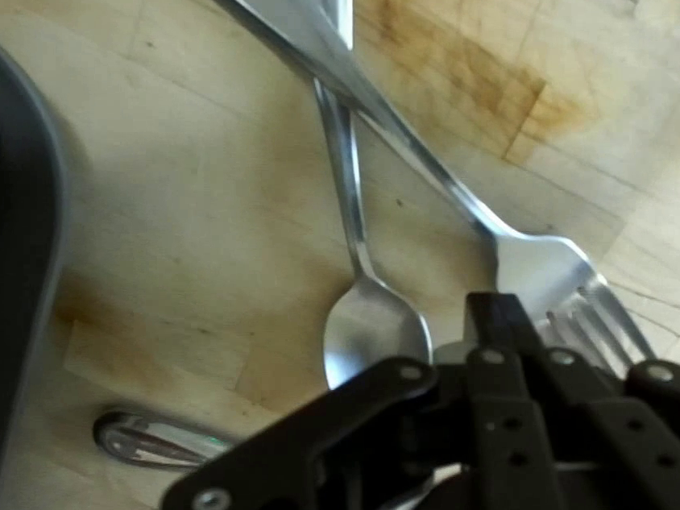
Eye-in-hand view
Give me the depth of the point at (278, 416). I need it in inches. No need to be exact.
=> Around 8 in
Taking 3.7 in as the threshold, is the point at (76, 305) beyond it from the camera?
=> Yes
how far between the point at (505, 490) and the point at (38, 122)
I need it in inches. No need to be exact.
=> Around 5 in
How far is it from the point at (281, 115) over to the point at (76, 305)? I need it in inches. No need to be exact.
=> Around 4 in
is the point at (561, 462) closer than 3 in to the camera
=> No
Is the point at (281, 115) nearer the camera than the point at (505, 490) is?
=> No
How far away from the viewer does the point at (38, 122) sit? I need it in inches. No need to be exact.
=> Around 5 in
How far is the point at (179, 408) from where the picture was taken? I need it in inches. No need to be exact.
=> Around 9 in
